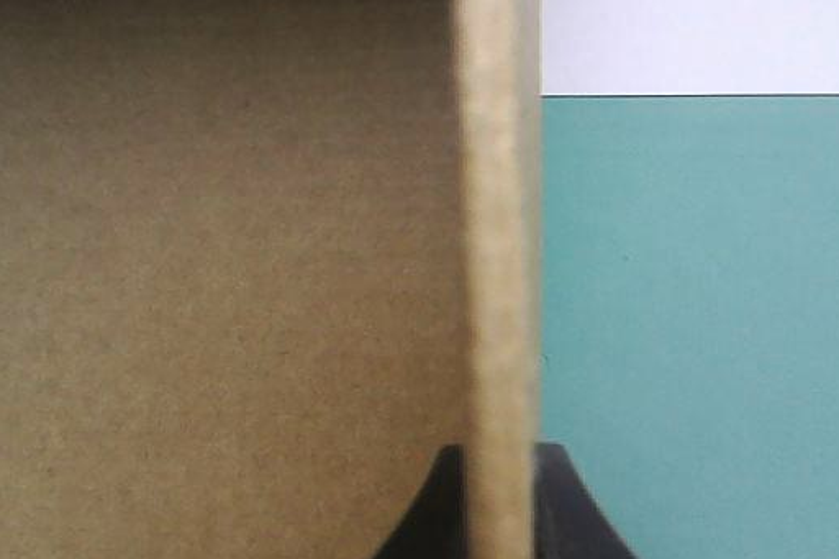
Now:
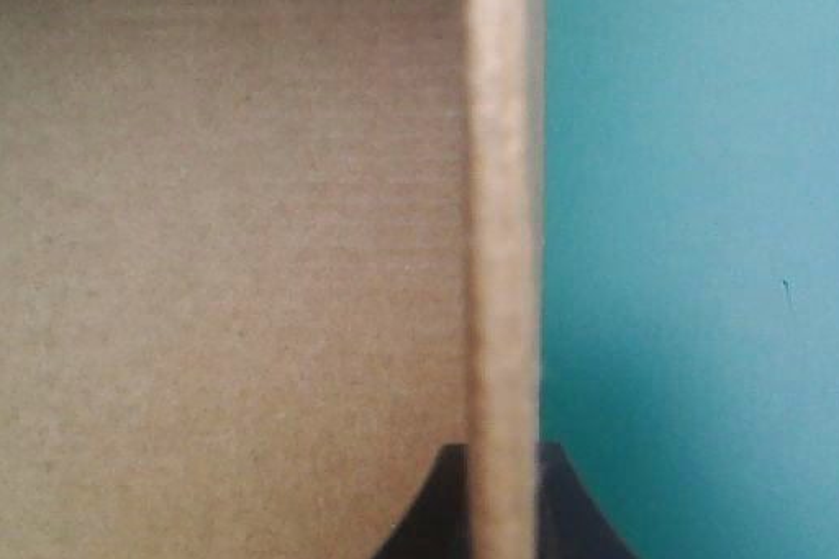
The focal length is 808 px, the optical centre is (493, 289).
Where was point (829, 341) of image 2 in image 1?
[571, 393]
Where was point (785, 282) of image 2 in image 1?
[547, 361]
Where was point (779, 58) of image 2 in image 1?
[545, 235]
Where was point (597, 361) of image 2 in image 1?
hidden
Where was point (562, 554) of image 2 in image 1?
on the gripper
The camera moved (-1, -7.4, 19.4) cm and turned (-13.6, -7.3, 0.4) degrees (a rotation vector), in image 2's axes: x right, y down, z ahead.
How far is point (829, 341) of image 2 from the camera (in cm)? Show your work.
Same point in image 1: (571, 393)
Lens distortion: small
Corrected for the turn = (571, 393) rotated by (13.6, 7.3, -0.4) degrees = (677, 199)
Parallax in x = 677 - 829 = -152 px
Pixels from centre = 677 - 493 = 184 px
Depth = (focal length * move right - pixels from centre * move ahead) / parallax = (808 * (-1) - 184 * 19.4) / (-152) = (-808 - 3569.6) / (-152) = -4377.6 / (-152) = 28.8 cm
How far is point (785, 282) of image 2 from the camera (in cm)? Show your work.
Same point in image 1: (547, 361)
Lens distortion: small
Corrected for the turn = (547, 361) rotated by (13.6, 7.3, -0.4) degrees = (653, 167)
Parallax in x = 653 - 785 = -132 px
Pixels from centre = 653 - 493 = 160 px
Depth = (focal length * move right - pixels from centre * move ahead) / parallax = (808 * (-1) - 160 * 19.4) / (-132) = (-808 - 3104) / (-132) = -3912 / (-132) = 29.6 cm
